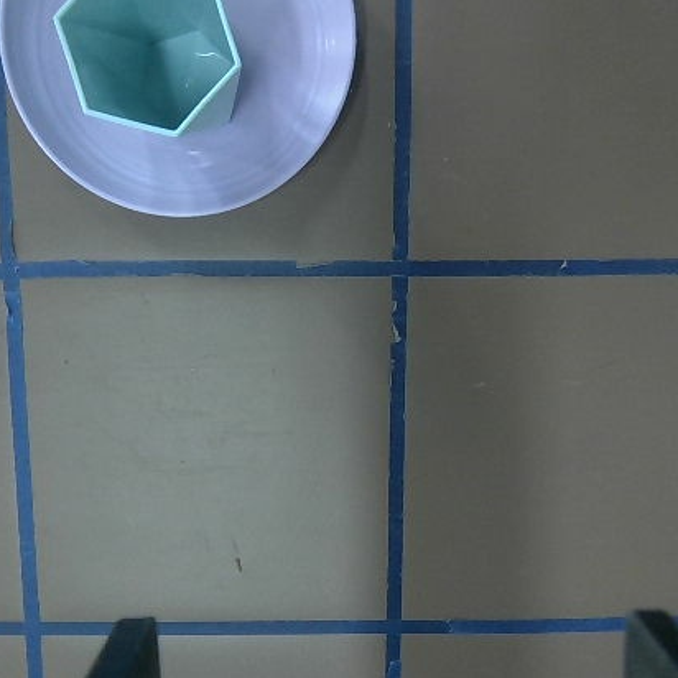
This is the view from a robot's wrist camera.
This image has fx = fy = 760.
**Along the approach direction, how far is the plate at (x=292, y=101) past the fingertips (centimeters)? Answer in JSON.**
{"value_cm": 31.7}

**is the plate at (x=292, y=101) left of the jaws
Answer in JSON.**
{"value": true}

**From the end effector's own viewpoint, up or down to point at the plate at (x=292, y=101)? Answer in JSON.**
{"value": "up"}

